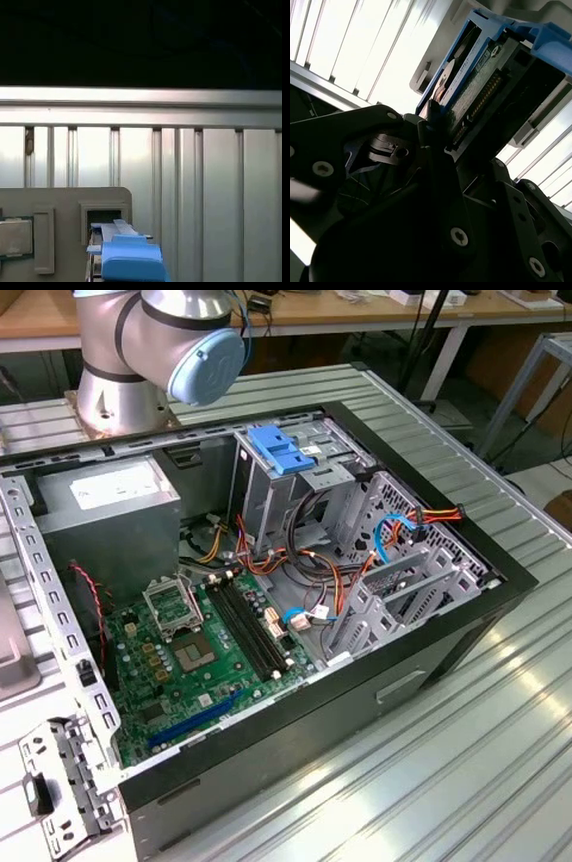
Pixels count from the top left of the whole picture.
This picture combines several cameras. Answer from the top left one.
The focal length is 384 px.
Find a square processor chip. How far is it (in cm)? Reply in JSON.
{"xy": [13, 235], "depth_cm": 33.8}
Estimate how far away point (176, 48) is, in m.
1.105
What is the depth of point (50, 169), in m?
0.360
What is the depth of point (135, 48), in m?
1.094
